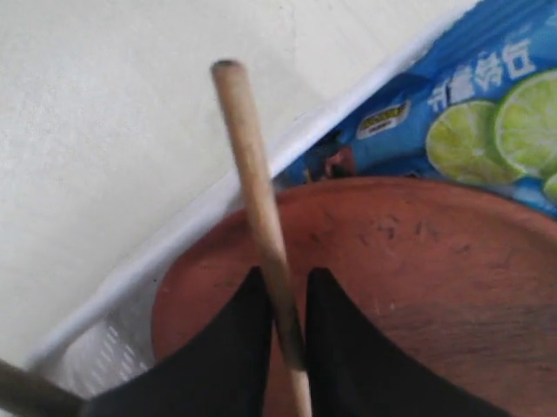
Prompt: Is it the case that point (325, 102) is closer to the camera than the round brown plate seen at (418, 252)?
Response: No

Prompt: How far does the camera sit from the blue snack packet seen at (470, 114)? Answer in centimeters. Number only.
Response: 10

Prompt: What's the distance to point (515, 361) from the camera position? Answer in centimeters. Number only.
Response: 13

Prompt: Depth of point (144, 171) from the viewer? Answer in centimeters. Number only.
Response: 17

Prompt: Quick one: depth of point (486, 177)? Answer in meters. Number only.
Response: 0.11

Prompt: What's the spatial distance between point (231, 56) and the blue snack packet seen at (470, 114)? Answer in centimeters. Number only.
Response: 11

